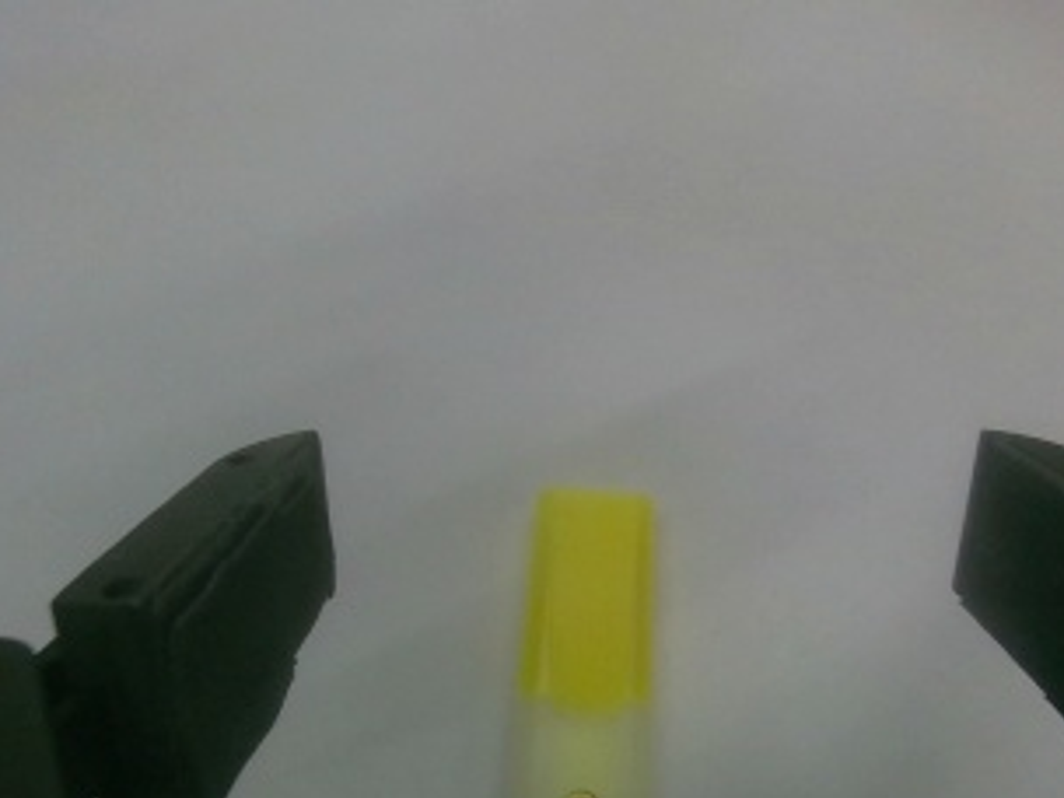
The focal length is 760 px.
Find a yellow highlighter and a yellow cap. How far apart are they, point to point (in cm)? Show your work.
Yellow highlighter: pixel (579, 775), depth ≈ 13.9 cm
Yellow cap: pixel (589, 610), depth ≈ 15.0 cm
Gap in the image plane ≈ 2.8 cm
Depth gap = 15.0 − 13.9 = 1.1 cm
Total distance = √(gap in the image plane² + depth gap²) = √(2.8² + 1.1²) = 3.0 cm
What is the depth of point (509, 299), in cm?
18.3
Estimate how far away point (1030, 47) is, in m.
0.241
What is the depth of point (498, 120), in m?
0.207
